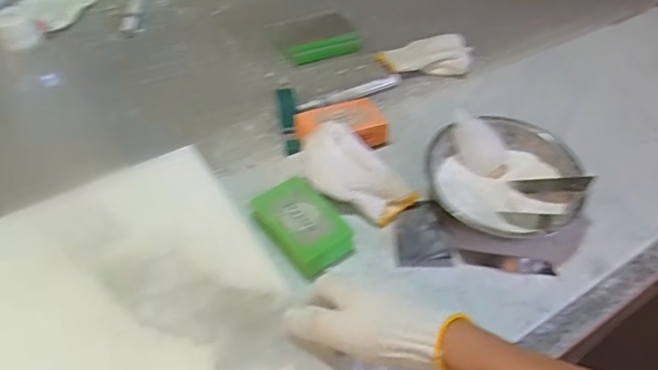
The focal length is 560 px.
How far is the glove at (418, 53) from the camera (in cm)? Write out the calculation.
Opposite edges: (376, 55), (472, 55)
Real size ≈ 13.3 cm
Size in pixels = 472 − 376 = 96 px
Distance = focal length × real size / size in pixels = 560 × 13.3 / 96 = 77.6 cm
